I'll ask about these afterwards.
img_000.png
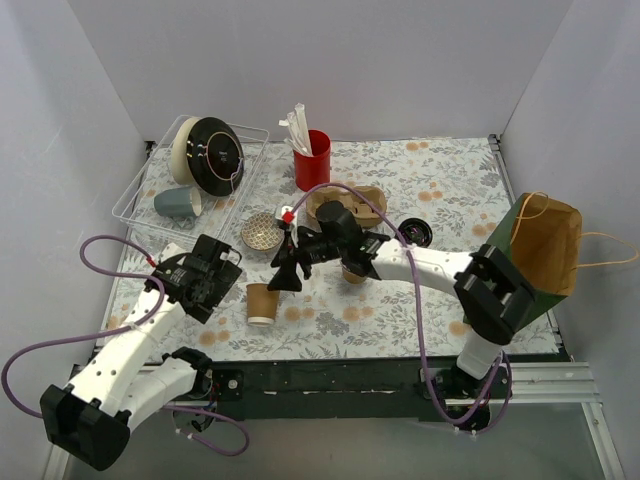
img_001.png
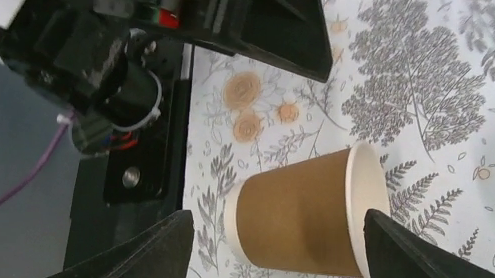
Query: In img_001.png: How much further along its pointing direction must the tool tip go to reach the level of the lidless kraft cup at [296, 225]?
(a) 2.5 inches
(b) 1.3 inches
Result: (b)
